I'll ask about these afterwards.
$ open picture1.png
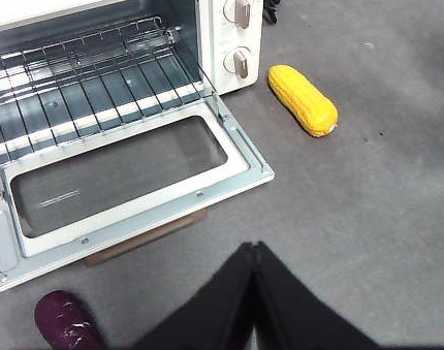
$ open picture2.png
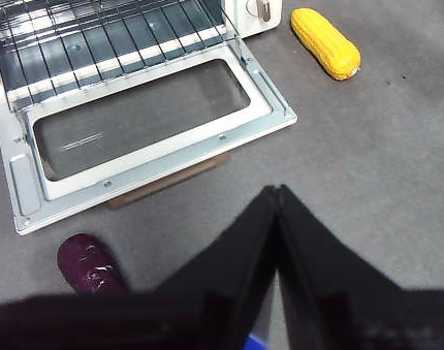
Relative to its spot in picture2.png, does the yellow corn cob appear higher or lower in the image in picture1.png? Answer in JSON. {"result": "lower"}
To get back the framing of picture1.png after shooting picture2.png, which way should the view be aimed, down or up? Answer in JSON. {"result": "up"}
